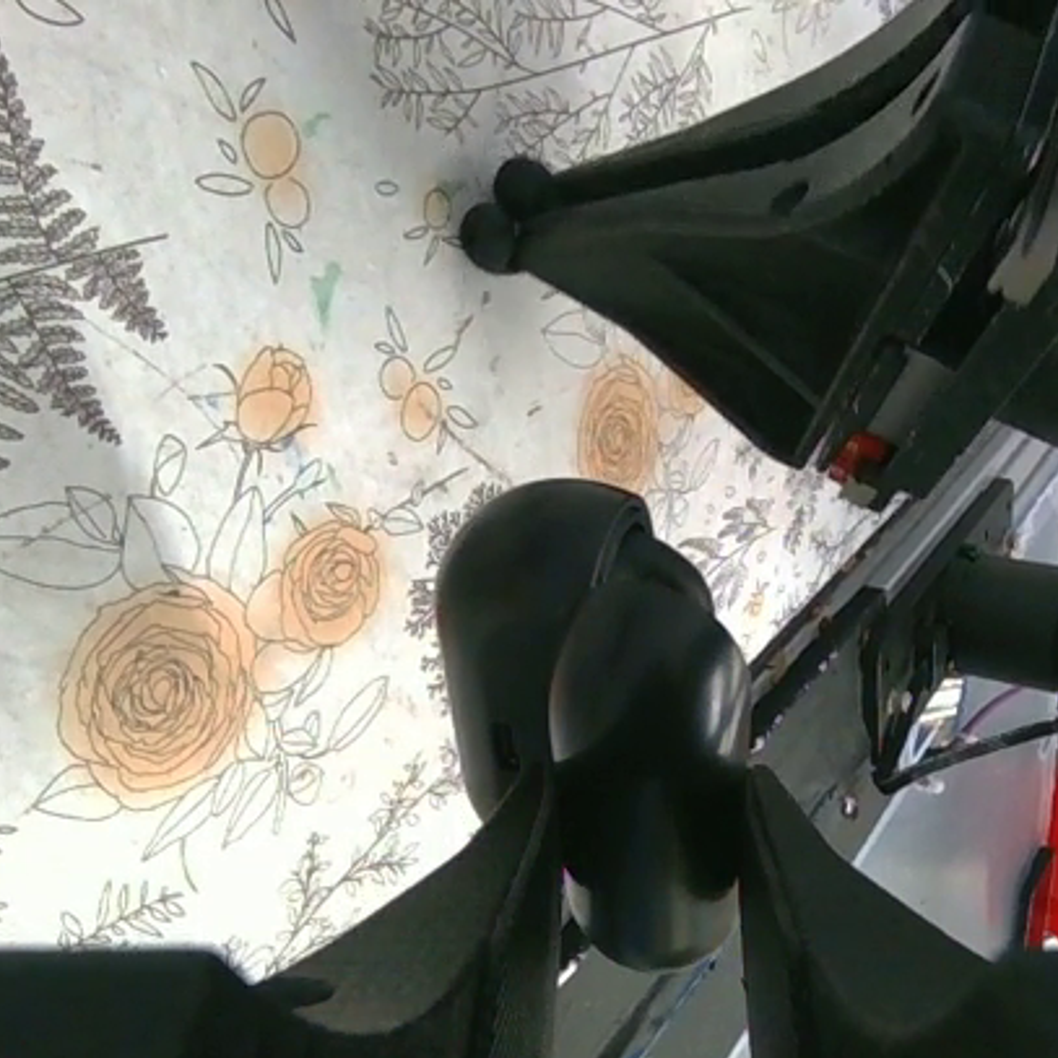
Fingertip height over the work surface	10.2 cm
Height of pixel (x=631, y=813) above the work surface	11.1 cm
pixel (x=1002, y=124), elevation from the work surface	12.3 cm
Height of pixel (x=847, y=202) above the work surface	9.4 cm
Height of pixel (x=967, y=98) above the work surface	11.8 cm
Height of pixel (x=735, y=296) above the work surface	6.1 cm
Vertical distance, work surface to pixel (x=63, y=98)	0.0 cm
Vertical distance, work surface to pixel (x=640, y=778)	11.2 cm
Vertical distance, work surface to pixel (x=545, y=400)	0.0 cm
